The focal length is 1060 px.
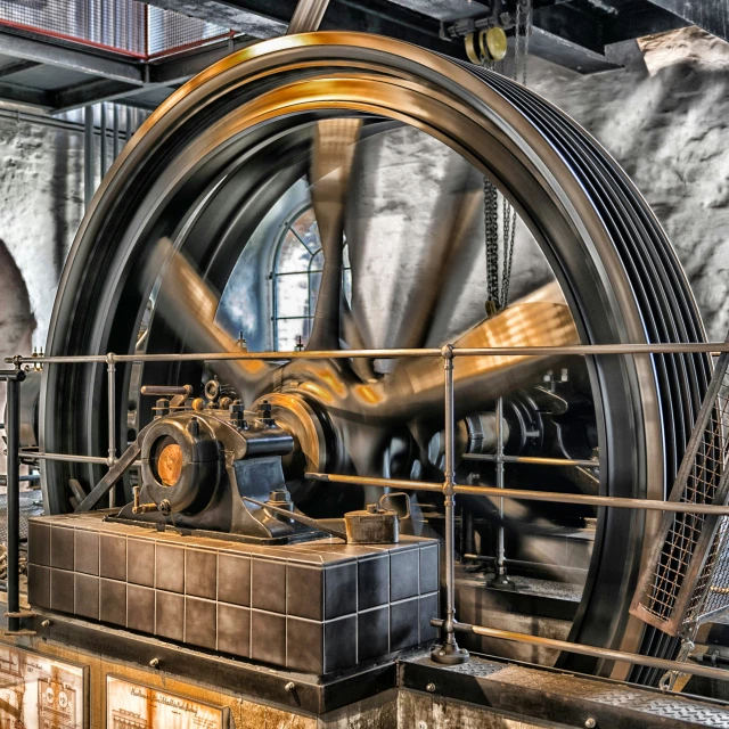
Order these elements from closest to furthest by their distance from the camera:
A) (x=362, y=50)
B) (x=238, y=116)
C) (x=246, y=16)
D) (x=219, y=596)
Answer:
(x=219, y=596) → (x=362, y=50) → (x=238, y=116) → (x=246, y=16)

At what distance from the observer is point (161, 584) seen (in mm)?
2539

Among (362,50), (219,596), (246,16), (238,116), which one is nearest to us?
(219,596)

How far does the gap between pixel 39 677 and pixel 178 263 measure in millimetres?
1624

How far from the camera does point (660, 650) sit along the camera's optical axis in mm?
2455

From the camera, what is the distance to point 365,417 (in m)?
3.35

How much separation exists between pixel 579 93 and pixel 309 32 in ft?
9.47

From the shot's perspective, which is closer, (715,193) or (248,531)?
(248,531)

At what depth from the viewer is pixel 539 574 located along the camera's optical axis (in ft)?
12.7

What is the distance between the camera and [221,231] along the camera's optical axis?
411cm

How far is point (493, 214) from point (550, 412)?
100cm

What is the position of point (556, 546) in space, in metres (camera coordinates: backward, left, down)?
(-4.03, -0.73, 0.69)

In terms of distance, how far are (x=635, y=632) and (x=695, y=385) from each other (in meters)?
0.61

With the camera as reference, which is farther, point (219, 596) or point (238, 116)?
point (238, 116)

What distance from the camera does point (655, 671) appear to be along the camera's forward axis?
2.52 metres

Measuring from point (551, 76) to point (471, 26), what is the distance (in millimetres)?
1237

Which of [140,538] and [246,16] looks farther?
[246,16]

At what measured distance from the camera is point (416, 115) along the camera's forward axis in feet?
9.64

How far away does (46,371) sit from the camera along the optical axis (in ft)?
12.3

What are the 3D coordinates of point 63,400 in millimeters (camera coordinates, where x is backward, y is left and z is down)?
(-3777, 1074, 128)

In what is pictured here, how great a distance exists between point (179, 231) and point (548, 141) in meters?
1.75

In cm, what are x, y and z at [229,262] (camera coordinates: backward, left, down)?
(-420, 54, -40)

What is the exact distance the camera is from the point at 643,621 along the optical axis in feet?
7.79
